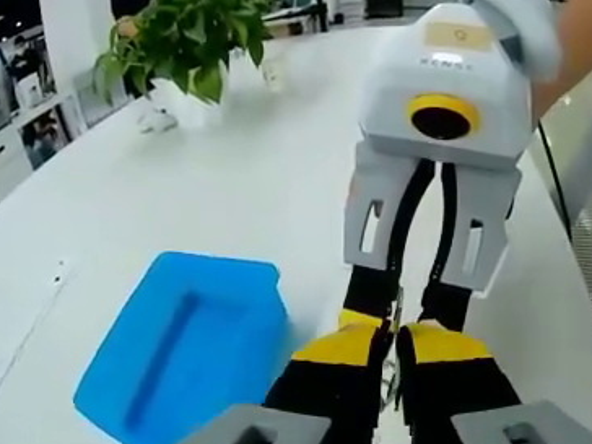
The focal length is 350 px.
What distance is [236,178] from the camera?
0.49m

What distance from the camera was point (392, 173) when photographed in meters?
0.17

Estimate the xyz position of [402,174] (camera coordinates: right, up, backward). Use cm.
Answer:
(5.3, 2.3, -16.4)

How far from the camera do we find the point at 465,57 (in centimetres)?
9.8

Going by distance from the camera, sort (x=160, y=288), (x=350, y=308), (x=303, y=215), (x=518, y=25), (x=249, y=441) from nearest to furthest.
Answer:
(x=249, y=441) < (x=518, y=25) < (x=350, y=308) < (x=160, y=288) < (x=303, y=215)

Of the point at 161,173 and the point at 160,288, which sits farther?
the point at 161,173

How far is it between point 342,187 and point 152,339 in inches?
10.87

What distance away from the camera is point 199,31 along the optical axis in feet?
1.60

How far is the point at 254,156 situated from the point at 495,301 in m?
0.41

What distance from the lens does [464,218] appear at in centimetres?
14.8

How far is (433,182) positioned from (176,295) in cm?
30.5

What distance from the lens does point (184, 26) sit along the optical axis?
50.3 centimetres

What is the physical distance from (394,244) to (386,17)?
636.2 centimetres

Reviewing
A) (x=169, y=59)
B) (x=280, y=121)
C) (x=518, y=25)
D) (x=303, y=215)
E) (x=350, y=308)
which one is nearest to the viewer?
(x=518, y=25)

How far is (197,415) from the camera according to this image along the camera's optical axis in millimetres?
223

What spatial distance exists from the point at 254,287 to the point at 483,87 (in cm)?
22.5

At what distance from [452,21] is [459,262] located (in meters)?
0.11

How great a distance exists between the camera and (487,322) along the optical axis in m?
0.22

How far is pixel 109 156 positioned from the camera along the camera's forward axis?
2.301 feet

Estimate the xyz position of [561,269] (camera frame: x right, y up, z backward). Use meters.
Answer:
(0.224, -0.051, -0.231)

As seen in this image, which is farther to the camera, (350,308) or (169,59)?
(169,59)

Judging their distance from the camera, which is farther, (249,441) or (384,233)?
(384,233)

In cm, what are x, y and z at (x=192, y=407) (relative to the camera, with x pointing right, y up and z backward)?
(-8.7, -14.1, -22.8)
